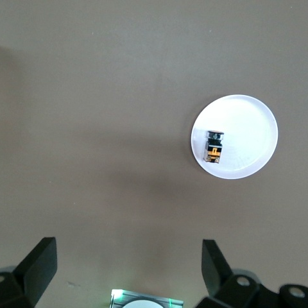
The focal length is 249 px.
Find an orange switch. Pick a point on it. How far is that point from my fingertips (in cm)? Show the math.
Where the fingertips would meet: pixel (131, 245), depth ≈ 16.4 cm
Orange switch: pixel (215, 145), depth ≈ 52.4 cm
Ahead = object depth − fingertip depth = 52.4 − 16.4 = 36.0 cm
Right of the fingertips ≈ 15.3 cm
Down from the fingertips ≈ -8.0 cm
Total distance = √(ahead² + right² + down²) = √(36.0² + 15.3² + (-8.0)²) = 39.9 cm
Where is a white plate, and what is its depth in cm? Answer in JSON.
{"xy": [235, 136], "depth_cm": 54.7}
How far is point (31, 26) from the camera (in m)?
0.518
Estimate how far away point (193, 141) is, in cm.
55.4
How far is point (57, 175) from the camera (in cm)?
59.8
